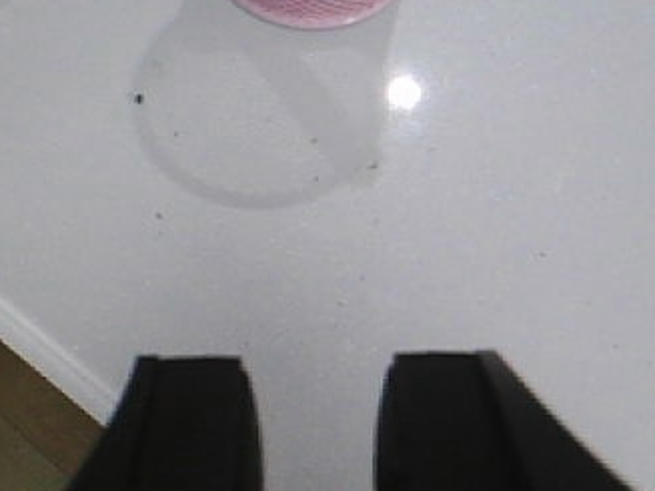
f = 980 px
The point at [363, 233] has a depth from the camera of 339 mm.
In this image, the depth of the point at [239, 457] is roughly 97 mm.
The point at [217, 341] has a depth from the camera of 320 mm.
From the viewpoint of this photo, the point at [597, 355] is 328 mm away.
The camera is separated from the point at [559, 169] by 355 mm.
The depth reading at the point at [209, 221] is 337 mm.
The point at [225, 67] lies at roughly 363 mm from the camera.
